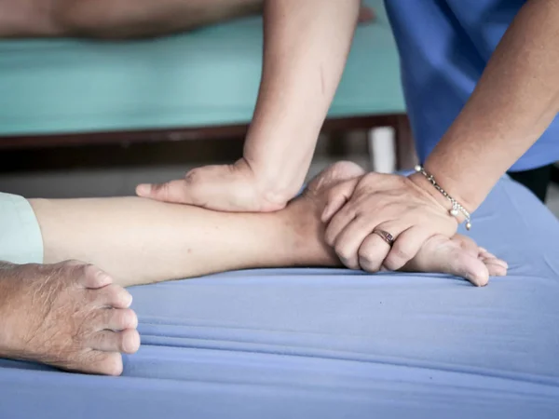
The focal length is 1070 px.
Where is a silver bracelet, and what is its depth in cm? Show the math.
Location: (452, 200)
Endpoints: (417, 165), (470, 227)
Span in pixels = sqrt((470 - 417)^2 + (227 - 165)^2) = 82 px
Actual span: about 8.0 cm
Distance = focal length * actual span / span in pixels = 1070 * 8.0 / 82 = 104.4 cm
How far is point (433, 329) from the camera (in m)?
0.93
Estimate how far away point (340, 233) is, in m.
1.05
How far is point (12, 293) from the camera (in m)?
0.90
